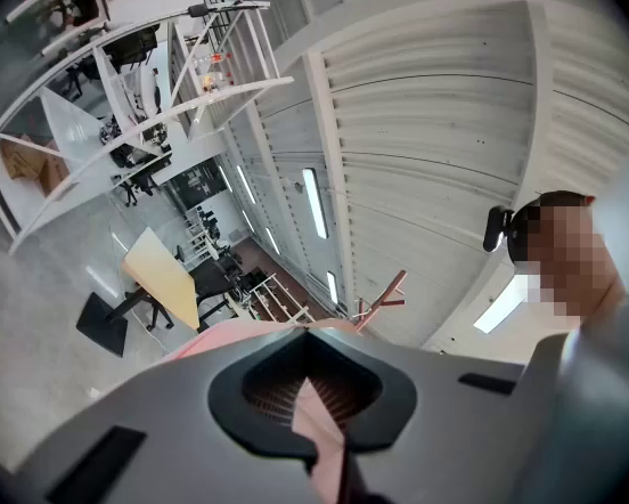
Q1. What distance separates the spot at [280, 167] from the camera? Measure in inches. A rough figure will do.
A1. 130 in

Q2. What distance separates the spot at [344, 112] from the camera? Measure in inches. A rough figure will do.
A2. 63 in

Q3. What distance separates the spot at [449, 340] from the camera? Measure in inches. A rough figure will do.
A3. 90 in

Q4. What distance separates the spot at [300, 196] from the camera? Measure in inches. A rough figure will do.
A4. 134 in

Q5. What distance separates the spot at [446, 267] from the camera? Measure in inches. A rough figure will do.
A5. 70 in

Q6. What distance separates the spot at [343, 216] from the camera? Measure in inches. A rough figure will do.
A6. 102 in

